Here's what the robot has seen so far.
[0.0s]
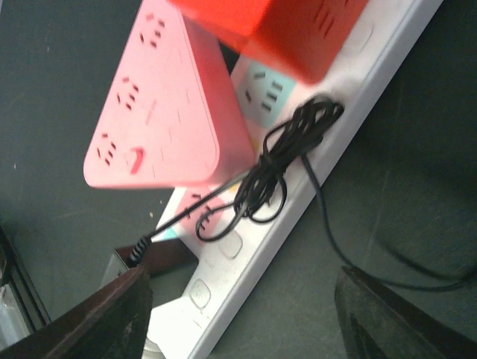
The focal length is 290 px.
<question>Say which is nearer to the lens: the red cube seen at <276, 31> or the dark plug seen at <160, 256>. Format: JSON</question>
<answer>{"result": "red cube"}</answer>
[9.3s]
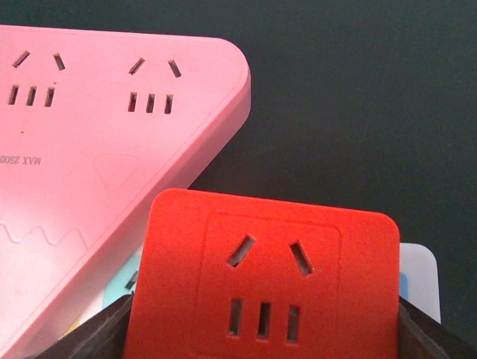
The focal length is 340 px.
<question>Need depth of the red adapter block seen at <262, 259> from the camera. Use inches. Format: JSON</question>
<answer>{"result_in": 3.1}</answer>
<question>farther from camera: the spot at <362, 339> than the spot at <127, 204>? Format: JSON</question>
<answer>{"result": false}</answer>
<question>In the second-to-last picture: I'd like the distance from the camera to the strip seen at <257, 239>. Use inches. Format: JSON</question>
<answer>{"result_in": 6.2}</answer>
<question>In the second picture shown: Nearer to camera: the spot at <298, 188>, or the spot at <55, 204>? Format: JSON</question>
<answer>{"result": "spot at <55, 204>"}</answer>
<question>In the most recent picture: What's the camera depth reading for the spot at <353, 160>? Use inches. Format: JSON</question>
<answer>{"result_in": 6.7}</answer>
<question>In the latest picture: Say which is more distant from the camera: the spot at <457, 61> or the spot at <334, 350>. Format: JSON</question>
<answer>{"result": "spot at <457, 61>"}</answer>
